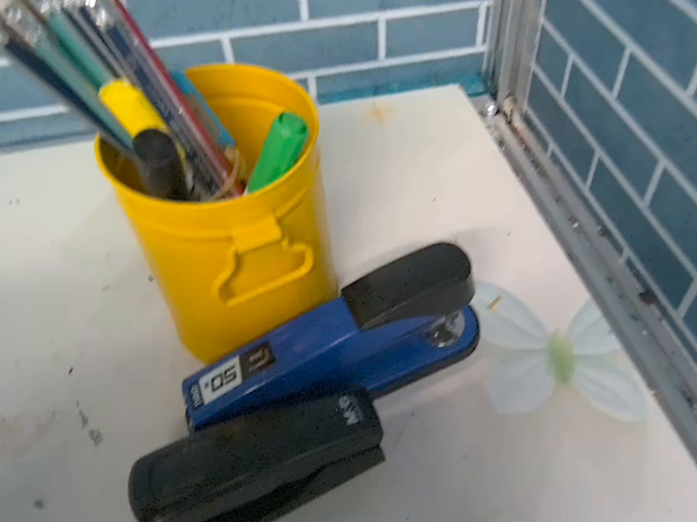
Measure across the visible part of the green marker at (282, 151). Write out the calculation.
Physical span ~ 2.8 cm
Endpoints: (269, 185), (296, 116)
Span in pixels = sqrt((296 - 269)**2 + (185 - 116)**2) = 74 px
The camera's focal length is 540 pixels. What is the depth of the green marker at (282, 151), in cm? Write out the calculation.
Depth = focal length * physical span / span in pixels = 540 * 2.8 / 74 = 20.4 cm
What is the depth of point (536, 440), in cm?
27.7
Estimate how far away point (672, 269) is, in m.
0.354
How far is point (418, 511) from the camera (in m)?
0.250
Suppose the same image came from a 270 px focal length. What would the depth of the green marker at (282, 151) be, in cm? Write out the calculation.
Depth = focal length * physical span / span in pixels = 270 * 2.8 / 74 = 10.2 cm
